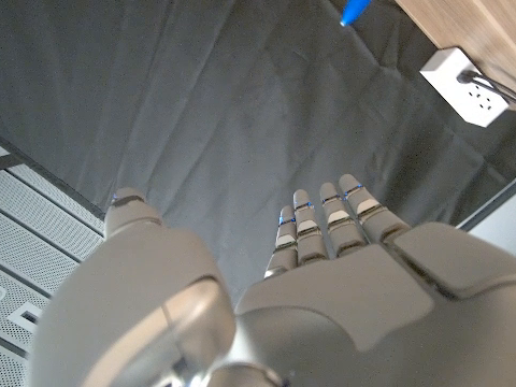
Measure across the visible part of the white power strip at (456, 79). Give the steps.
True size: about 15.2 cm
Endpoints: (434, 54), (493, 120)
Size in pixels = sqrt((493 - 434)^2 + (120 - 54)^2) = 89 px
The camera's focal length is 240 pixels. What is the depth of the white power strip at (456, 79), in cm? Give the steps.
Distance from the camera = focal length * true size / size in pixels = 240 * 15.2 / 89 = 41.0 cm
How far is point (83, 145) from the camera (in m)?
0.656
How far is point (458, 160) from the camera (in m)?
0.511
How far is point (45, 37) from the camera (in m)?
0.560
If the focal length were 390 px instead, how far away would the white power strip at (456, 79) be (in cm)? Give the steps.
Distance from the camera = focal length * true size / size in pixels = 390 * 15.2 / 89 = 66.6 cm
